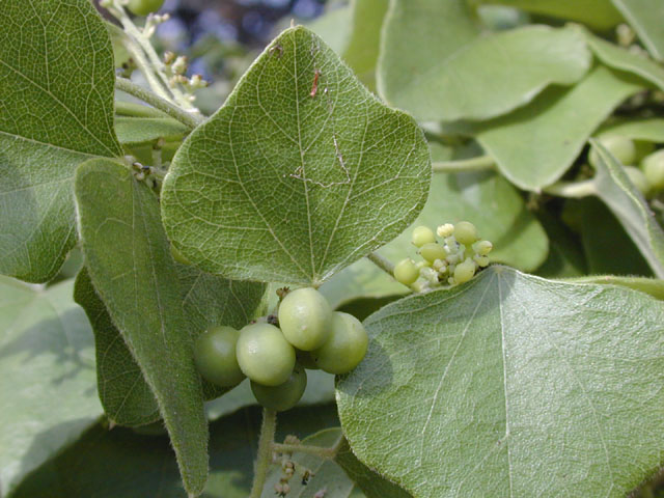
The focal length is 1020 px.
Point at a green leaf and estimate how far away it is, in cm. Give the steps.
Location: (144, 300)
Opposite edges: (98, 160), (200, 490)
Size in the image = √((200 − 98)² + (490 − 160)²) = 345 px
Actual size ≈ 3.8 cm
Depth = focal length × actual size ÷ size in the image = 1020 × 3.8 ÷ 345 = 11.2 cm
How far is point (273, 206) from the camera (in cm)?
12.0
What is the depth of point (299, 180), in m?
0.120
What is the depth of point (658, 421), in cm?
12.2
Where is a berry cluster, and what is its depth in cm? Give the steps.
Location: (283, 350)
Opposite edges: (198, 368), (364, 331)
Size in the image = √((364 − 198)² + (368 − 331)²) = 170 px
Actual size ≈ 2.0 cm
Depth = focal length × actual size ÷ size in the image = 1020 × 2.0 ÷ 170 = 12.0 cm
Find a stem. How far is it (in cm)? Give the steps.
Location: (158, 103)
Opposite edges: (115, 79), (199, 123)
Size in the image = √((199 − 115)² + (123 − 79)²) = 95 px
Actual size ≈ 1.2 cm
Depth = focal length × actual size ÷ size in the image = 1020 × 1.2 ÷ 95 = 12.9 cm
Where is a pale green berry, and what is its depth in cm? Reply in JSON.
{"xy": [615, 149], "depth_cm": 17.8}
